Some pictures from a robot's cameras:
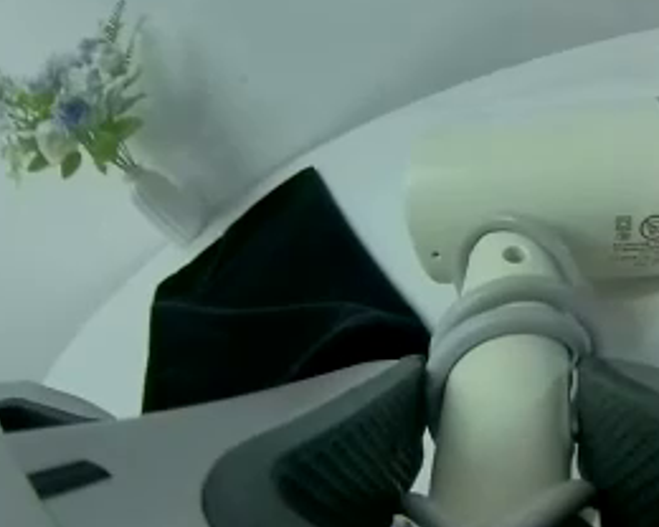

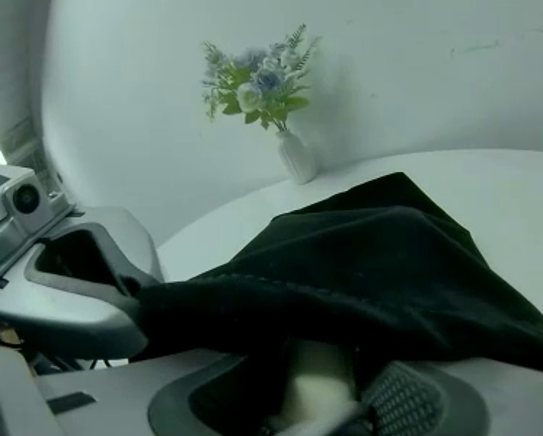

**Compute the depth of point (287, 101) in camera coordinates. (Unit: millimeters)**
352 mm.

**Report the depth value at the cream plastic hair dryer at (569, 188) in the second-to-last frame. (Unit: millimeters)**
110 mm.

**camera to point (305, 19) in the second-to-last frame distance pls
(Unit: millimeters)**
441 mm.

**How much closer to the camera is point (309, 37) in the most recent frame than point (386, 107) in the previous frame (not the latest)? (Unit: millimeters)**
141 mm.

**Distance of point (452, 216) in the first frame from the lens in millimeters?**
136 mm.

